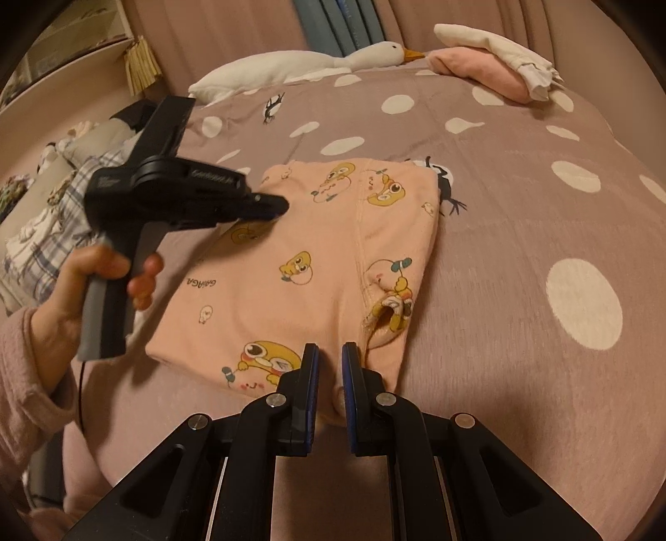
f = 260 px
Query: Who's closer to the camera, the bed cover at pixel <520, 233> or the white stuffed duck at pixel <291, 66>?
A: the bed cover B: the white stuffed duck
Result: A
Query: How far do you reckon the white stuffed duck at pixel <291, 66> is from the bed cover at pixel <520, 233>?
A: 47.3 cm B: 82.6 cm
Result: B
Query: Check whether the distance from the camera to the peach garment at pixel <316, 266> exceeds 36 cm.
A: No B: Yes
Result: A
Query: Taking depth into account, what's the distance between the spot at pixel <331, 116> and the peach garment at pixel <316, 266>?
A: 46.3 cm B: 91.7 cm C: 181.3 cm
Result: A
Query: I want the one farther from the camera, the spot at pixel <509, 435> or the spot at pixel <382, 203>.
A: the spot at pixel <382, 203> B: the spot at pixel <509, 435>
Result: A
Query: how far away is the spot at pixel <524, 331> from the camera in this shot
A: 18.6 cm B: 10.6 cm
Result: B
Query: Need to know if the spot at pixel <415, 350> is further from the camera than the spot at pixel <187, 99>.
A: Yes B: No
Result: B
